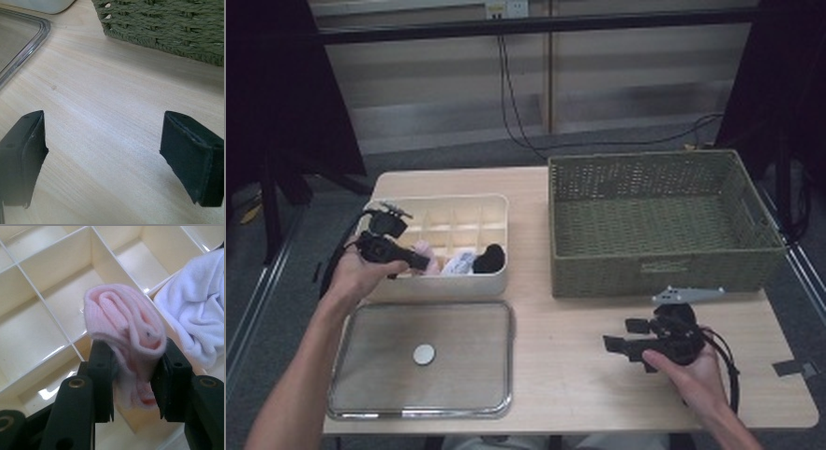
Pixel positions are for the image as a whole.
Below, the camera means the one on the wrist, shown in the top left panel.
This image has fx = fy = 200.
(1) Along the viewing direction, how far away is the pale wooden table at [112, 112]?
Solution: 16.6 cm.
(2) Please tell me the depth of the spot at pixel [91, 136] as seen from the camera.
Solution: 16.0 cm.
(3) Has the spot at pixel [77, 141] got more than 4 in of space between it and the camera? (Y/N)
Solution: Y.
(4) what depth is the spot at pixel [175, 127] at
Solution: 9.0 cm.
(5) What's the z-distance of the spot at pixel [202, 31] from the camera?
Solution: 14.4 cm.
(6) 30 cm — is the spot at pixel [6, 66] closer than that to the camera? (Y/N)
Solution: Y.
